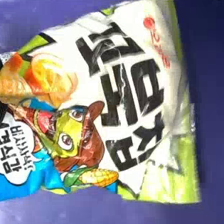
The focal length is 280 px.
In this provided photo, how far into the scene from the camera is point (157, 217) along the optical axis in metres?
0.240

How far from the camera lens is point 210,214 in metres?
0.241

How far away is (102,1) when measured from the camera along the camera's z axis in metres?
0.257

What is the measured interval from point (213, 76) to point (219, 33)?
0.139ft

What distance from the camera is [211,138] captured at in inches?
9.69

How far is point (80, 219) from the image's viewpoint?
0.239 m

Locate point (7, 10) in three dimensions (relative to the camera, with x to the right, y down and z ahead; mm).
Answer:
(-99, -96, 253)

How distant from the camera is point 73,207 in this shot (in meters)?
0.239

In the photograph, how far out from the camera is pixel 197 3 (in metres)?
0.260

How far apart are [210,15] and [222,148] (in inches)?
4.83

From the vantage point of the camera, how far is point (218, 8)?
0.259 m

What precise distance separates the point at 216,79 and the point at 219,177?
0.084m

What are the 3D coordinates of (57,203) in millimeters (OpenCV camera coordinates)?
(-46, 77, 239)

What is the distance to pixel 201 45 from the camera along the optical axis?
0.833ft

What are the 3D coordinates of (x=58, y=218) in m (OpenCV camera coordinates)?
(-0.045, 0.089, 0.238)

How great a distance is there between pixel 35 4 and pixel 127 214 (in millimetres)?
205
